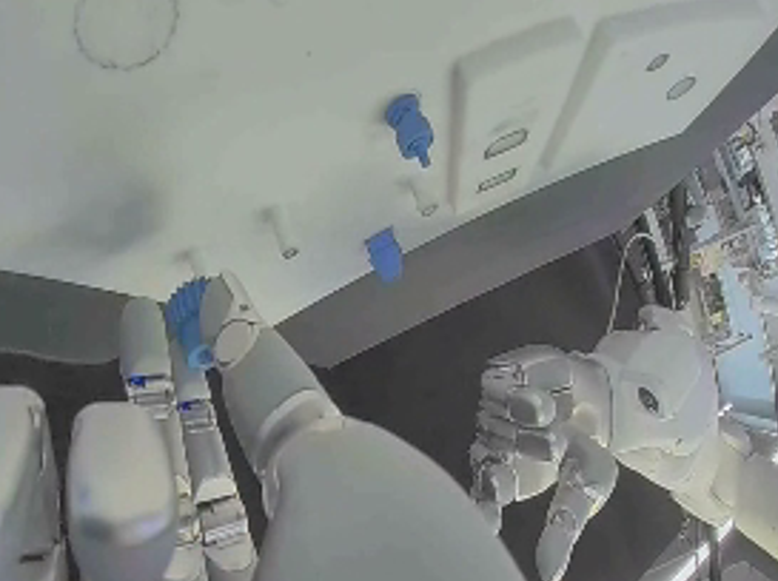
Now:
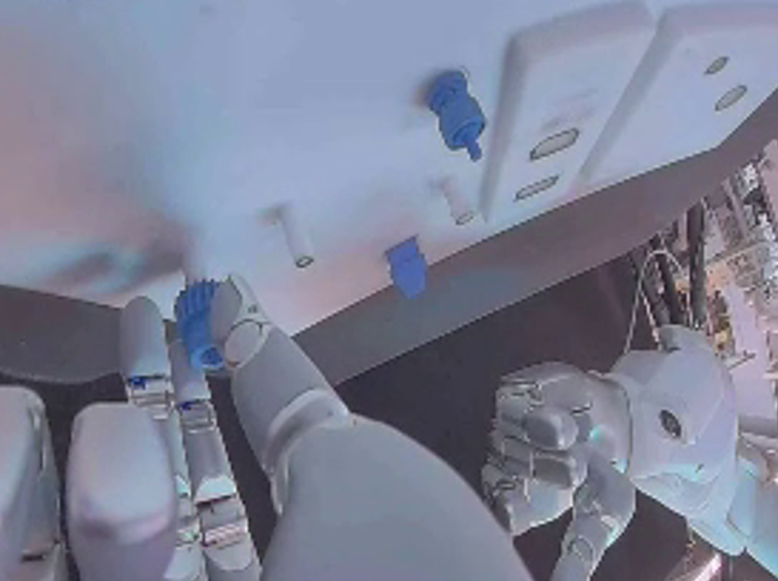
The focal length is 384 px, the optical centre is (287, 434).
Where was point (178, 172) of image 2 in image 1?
[182, 184]
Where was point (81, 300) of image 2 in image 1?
[87, 286]
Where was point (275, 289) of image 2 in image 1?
[265, 278]
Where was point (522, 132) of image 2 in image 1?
[473, 137]
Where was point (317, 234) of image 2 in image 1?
[301, 229]
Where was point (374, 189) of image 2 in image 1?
[346, 189]
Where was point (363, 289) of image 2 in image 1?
[346, 275]
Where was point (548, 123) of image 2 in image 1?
[497, 127]
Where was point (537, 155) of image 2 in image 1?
[491, 153]
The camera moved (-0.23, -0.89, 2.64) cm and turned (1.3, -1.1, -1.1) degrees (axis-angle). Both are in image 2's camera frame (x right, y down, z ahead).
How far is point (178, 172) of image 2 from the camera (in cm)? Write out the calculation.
Match in image 1: (182, 184)
Lens distortion: too large to triangulate
Depth ≈ 9.6 cm
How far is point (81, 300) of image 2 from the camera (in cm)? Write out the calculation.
Match in image 1: (87, 286)
Lens distortion: too large to triangulate
Depth ≈ 13.5 cm
